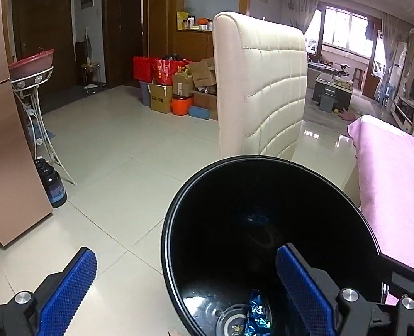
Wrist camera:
distance camera the surface at x=215, y=195
[metres] Answer: About 0.238 m.
what depth is the surface at x=127, y=163 at
[metres] Answer: Somewhere near 1.649 m.
Depth reading at the surface at x=5, y=252, in metres? Answer: The camera is 0.880 m from the surface at x=5, y=252.
I'd like to know which is nearer the camera: the surface at x=334, y=12 or the surface at x=137, y=57. Answer: The surface at x=137, y=57, by the look of it.
Straight-line distance, the surface at x=137, y=57 to the surface at x=127, y=163, in metres? Answer: Roughly 1.570 m.
